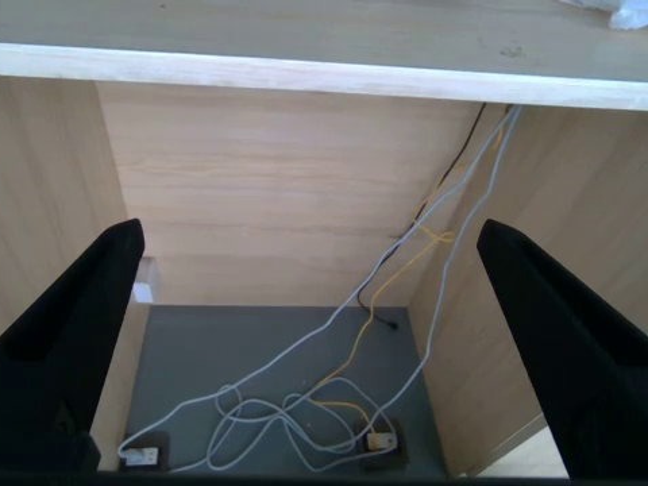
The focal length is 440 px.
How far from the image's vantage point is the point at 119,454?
3.253 feet

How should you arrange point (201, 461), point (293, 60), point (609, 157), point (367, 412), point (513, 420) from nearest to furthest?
point (293, 60)
point (609, 157)
point (513, 420)
point (201, 461)
point (367, 412)

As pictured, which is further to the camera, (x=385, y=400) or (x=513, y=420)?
(x=385, y=400)

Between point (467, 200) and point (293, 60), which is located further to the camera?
point (467, 200)

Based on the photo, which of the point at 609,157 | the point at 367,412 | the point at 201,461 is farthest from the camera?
the point at 367,412

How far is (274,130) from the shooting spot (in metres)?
0.90

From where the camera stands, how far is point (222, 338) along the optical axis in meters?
1.24

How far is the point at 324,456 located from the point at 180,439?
35.8 centimetres

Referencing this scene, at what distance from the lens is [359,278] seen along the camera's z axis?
1.28 m

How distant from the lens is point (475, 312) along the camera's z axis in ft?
3.37

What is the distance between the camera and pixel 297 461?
1.07 metres

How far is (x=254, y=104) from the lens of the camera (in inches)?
33.51

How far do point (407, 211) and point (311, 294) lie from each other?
15.28 inches

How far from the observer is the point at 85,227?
0.73 m

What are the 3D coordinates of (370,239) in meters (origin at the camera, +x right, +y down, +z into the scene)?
(0.118, -0.007, 1.168)

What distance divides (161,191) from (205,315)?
45.3 centimetres

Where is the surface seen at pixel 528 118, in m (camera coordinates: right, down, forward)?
(0.375, -0.231, 0.866)

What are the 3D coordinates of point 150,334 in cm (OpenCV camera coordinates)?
(-48.5, 25.6, 120.5)

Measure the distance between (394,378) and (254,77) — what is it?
118.3 cm

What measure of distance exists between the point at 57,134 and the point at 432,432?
1.09 meters

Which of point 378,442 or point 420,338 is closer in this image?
point 378,442

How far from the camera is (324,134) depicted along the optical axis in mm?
922

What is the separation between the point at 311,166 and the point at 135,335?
0.61 meters
